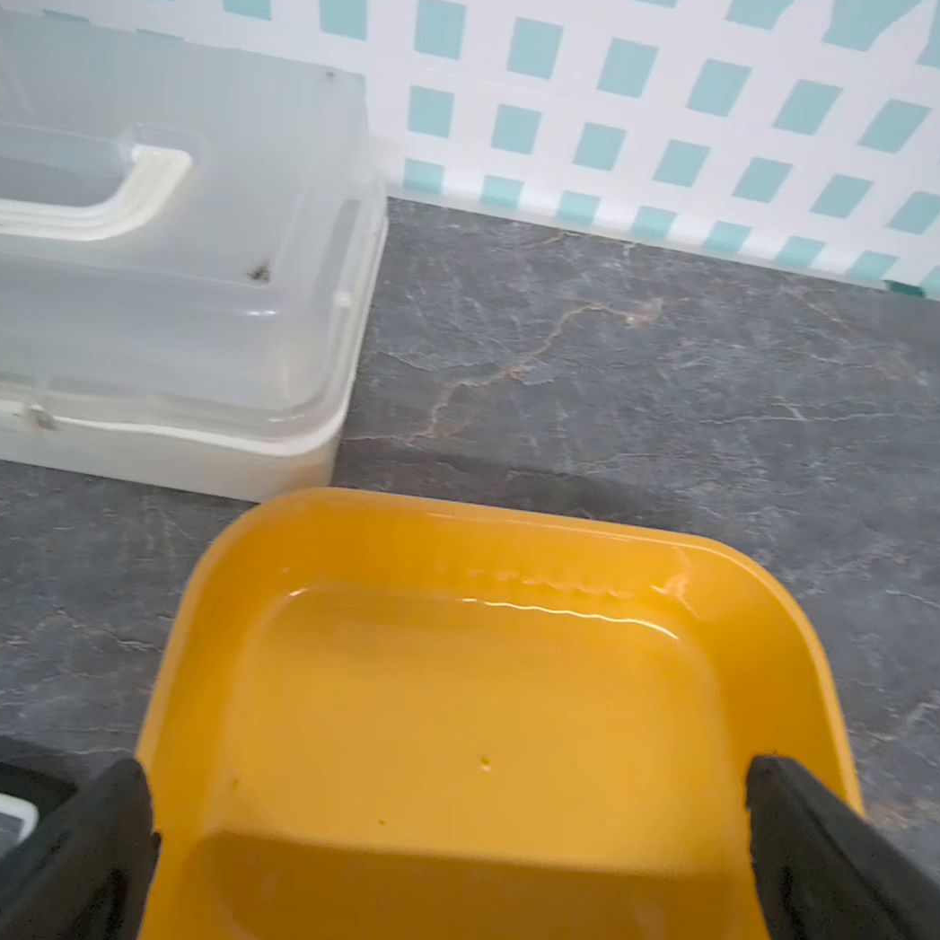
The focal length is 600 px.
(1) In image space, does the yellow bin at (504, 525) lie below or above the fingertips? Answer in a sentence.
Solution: In the 2D image, the yellow bin at (504, 525) is above the fingertips.
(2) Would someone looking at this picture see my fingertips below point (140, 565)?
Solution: Yes.
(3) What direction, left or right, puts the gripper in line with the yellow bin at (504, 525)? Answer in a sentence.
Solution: With respect to the fingers, the yellow bin at (504, 525) is located on the right.
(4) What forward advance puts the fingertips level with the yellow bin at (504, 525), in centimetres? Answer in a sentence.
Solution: The remaining forward travel before the fingers are even with the yellow bin at (504, 525) is 14.9 centimetres.
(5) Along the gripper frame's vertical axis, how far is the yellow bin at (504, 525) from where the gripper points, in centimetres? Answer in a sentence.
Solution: The gripper's vertical error to the yellow bin at (504, 525), expressed in its own frame, is 4.8 centimetres down.
